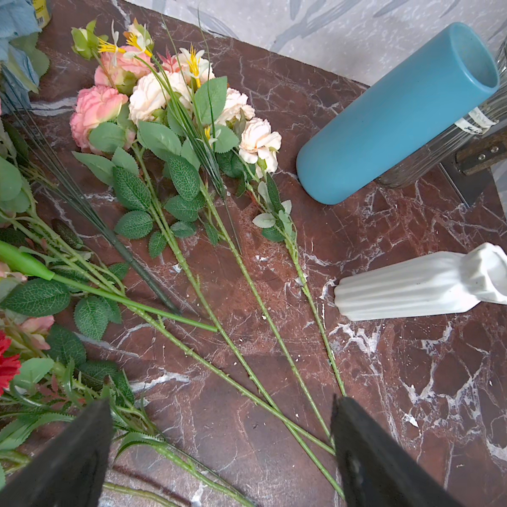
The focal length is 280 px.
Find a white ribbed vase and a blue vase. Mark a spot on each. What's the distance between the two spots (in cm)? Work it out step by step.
White ribbed vase: pixel (442, 282), depth ≈ 27.4 cm
Blue vase: pixel (448, 78), depth ≈ 25.4 cm
Gap across the image ≈ 17.4 cm
Depth gap = 27.4 − 25.4 = 2.0 cm
Distance = √(gap across the image² + depth gap²) = √(17.4² + 2.0²) = 17.5 cm
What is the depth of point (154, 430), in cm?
26.7
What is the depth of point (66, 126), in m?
0.328
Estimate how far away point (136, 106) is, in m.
0.302
